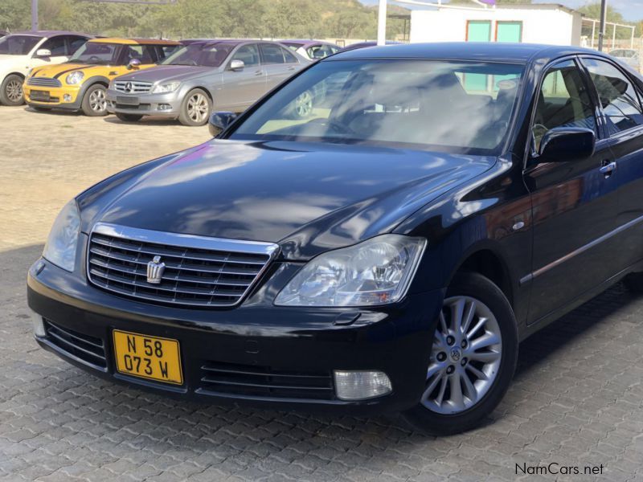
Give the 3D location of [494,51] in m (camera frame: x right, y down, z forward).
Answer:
(0.92, -1.01, 4.96)

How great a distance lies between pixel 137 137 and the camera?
1559 centimetres

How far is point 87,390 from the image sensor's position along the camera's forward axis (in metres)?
4.38

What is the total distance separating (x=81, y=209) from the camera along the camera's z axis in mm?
4094

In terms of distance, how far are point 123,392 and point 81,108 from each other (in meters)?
15.3

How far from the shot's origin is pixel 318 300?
340cm

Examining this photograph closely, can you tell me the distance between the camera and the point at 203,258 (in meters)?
3.51

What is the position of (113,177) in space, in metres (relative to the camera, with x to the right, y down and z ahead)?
(-0.99, -0.30, 4.41)

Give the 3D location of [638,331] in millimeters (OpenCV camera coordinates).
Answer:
(1849, 527, 5426)

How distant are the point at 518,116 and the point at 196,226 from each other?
1.73 meters

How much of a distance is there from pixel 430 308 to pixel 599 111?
7.36 ft

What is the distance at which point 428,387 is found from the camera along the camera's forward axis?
369cm

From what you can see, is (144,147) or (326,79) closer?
(326,79)

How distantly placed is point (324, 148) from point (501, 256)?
42.2 inches

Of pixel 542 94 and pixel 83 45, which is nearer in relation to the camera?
pixel 542 94

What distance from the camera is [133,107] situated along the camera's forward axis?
17.3 metres

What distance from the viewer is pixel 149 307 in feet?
11.7

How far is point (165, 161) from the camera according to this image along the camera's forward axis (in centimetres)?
461

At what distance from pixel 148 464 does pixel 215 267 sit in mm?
819

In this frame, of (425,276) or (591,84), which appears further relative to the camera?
(591,84)

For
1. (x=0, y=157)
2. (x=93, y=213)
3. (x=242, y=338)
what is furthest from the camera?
(x=0, y=157)

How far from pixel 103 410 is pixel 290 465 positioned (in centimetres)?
102

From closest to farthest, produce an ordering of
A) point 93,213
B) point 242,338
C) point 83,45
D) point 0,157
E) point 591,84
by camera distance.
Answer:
point 242,338
point 93,213
point 591,84
point 0,157
point 83,45
